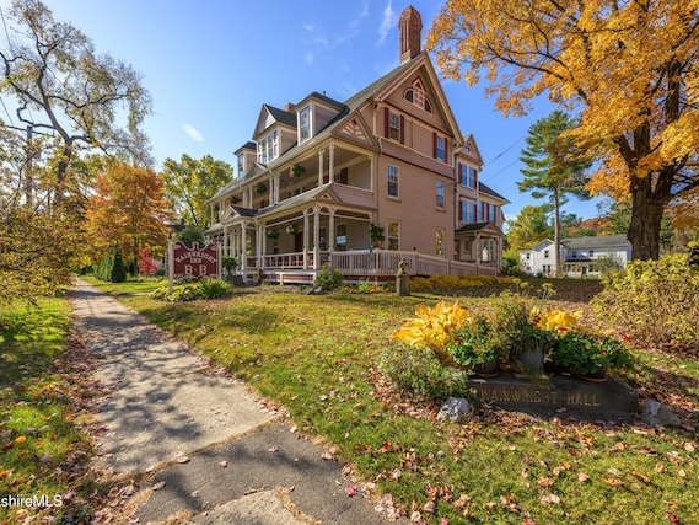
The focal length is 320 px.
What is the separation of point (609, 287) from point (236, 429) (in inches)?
278

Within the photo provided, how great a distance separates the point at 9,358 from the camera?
6026mm

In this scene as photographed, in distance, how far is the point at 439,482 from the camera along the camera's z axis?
103 inches

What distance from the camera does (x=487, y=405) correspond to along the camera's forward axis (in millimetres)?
3607

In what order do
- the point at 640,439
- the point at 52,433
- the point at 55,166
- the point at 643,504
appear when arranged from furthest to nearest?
the point at 55,166, the point at 52,433, the point at 640,439, the point at 643,504

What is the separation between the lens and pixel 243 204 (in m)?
23.5

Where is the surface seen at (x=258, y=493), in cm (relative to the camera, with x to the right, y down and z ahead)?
(-74, 190, 265)

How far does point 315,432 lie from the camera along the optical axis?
346cm

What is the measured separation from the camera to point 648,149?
32.1 ft

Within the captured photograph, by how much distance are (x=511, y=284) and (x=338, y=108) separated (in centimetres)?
1338

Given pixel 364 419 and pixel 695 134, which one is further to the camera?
pixel 695 134

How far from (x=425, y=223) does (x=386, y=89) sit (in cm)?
758

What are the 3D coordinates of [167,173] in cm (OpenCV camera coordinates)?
(-2105, -1032, 3807)

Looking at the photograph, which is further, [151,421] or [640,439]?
[151,421]

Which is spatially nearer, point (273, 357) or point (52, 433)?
point (52, 433)

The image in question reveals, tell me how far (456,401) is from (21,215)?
959 centimetres

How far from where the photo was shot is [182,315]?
32.3 ft

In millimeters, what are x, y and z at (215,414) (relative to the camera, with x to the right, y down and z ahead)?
(-1648, 1887, 4029)

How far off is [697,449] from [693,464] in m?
0.32

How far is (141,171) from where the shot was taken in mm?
27250

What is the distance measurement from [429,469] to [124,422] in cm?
361

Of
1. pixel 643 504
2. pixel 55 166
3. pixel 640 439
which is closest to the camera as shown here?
pixel 643 504

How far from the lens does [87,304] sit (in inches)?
550
